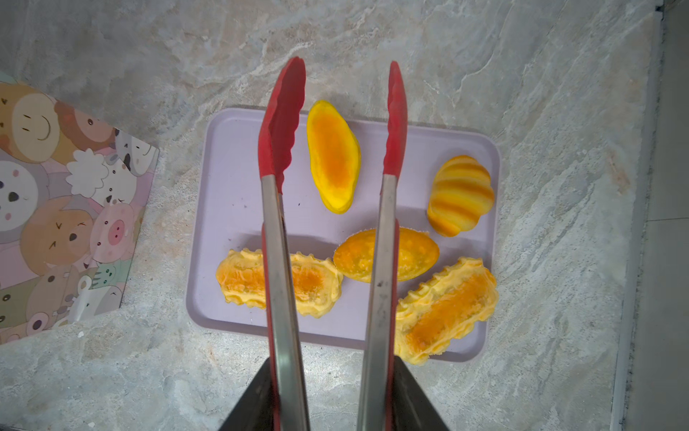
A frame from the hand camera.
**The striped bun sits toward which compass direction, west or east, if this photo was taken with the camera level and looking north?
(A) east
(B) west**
(A)

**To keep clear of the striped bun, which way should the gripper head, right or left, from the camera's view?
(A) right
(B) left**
(B)

